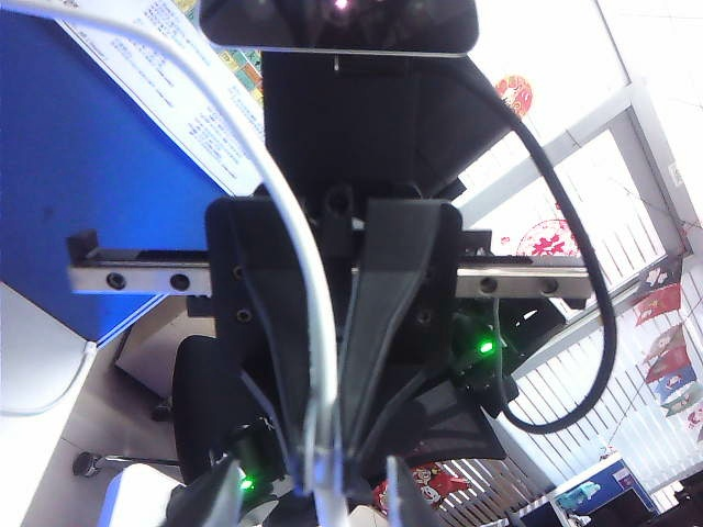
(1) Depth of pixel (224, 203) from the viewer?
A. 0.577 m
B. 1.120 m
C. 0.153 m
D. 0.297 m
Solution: C
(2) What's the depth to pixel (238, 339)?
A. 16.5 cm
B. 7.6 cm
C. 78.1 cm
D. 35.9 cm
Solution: A
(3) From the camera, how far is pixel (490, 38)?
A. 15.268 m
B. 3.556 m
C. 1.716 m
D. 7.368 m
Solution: C
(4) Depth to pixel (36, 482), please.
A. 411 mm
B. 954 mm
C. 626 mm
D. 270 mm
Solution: A
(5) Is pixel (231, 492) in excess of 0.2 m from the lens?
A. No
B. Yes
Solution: A
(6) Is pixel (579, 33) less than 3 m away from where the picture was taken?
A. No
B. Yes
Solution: B
